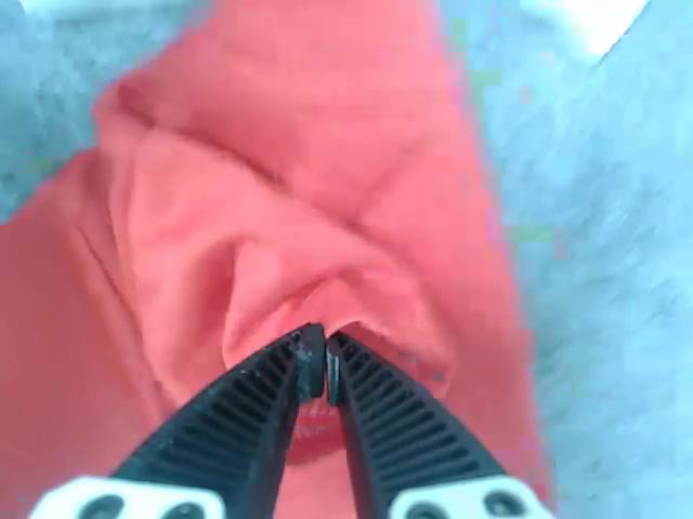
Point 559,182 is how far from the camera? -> 0.158 metres
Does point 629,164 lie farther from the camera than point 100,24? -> yes
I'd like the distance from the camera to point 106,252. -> 0.147 metres
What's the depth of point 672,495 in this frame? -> 0.199 metres
